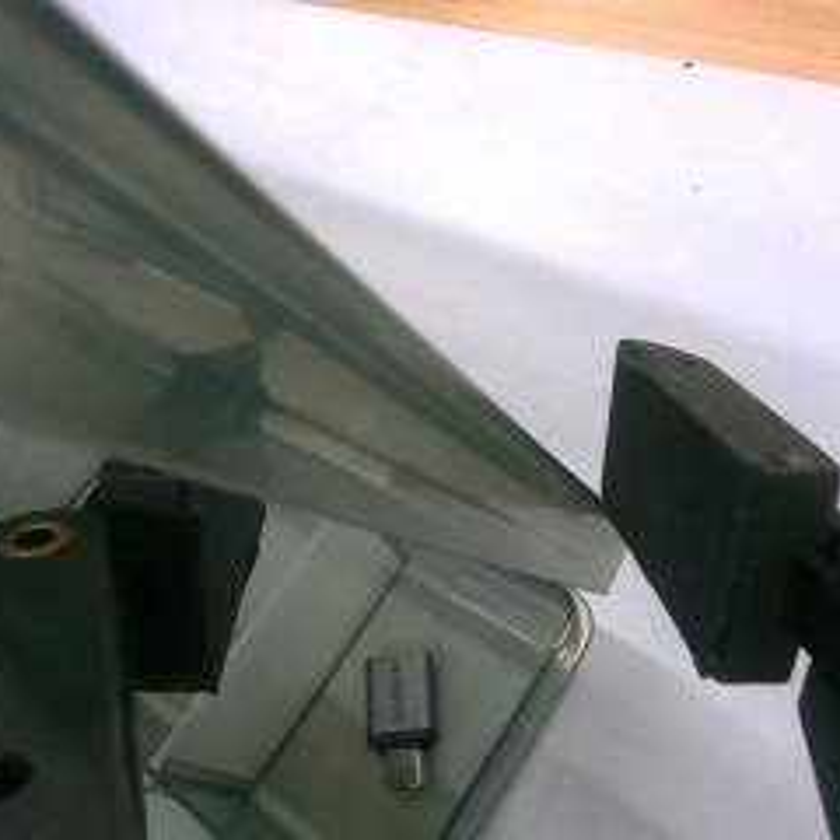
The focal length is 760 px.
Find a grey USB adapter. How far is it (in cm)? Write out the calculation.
Position in the image: (400, 673)
Edges: (402, 656), (402, 789)
Apparent size = 789 − 656 = 133 px
Actual size ≈ 2.6 cm
Distance from the camera = focal length × actual size ÷ apparent size = 760 × 2.6 ÷ 133 = 14.9 cm
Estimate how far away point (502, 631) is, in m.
0.168
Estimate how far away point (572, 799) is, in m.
0.150
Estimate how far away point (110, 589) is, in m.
0.068
